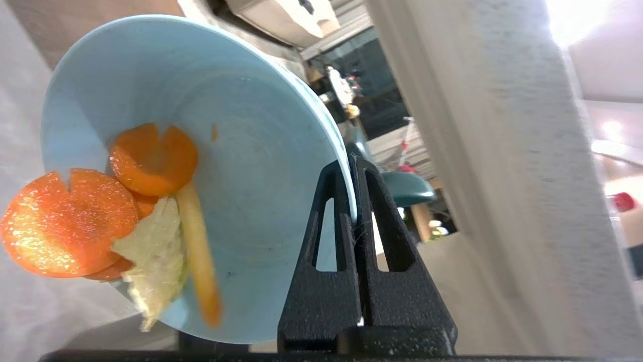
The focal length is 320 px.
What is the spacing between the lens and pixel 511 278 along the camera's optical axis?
0.490 meters

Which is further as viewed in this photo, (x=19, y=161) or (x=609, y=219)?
(x=19, y=161)

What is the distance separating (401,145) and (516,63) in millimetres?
4880

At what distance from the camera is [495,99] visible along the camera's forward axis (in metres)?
0.200

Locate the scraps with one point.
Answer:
[120, 210]

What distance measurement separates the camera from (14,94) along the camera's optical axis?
0.804 metres

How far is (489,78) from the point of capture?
0.637 feet

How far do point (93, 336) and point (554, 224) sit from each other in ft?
2.739

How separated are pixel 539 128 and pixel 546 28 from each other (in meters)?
0.056

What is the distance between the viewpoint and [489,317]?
1.761 feet

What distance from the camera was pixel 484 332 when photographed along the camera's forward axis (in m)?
0.519

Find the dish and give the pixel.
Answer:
[261, 166]

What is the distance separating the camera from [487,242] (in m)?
0.507

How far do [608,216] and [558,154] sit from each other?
0.052 meters

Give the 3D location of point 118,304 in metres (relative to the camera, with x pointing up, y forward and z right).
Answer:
(-0.313, 0.827, -0.528)

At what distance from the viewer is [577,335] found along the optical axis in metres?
0.243

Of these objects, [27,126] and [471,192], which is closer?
[471,192]

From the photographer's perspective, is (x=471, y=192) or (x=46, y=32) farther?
(x=46, y=32)

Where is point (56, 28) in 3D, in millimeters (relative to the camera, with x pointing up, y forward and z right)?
(488, 1019, -850)
